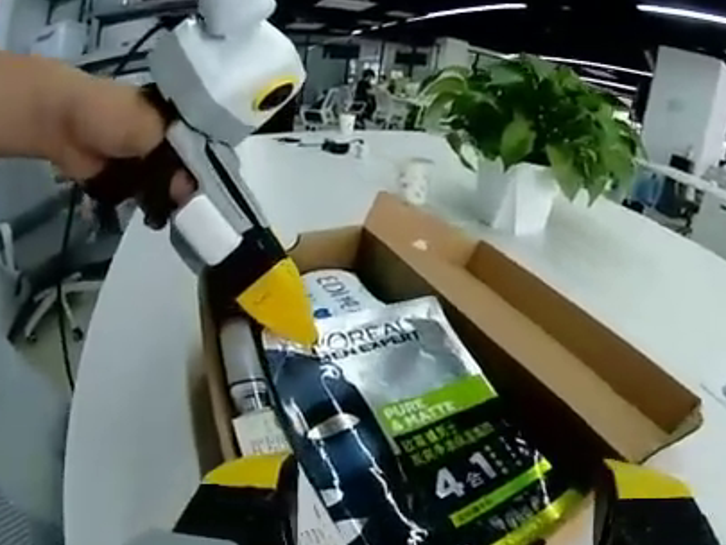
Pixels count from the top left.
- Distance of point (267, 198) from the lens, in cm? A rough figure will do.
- About 70 centimetres.
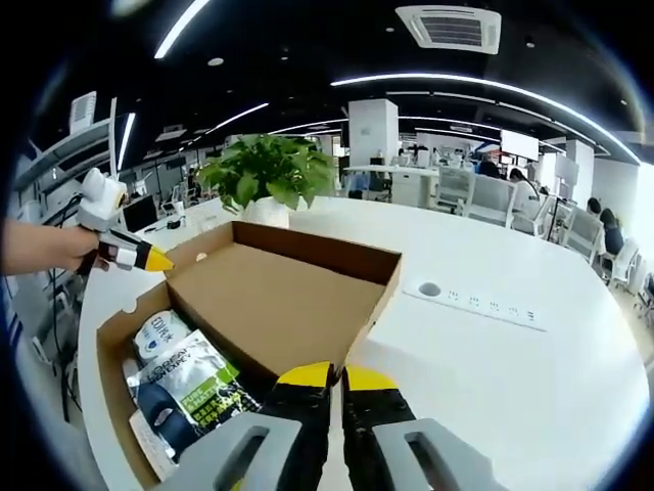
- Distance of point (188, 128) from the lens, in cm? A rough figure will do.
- About 399 centimetres.
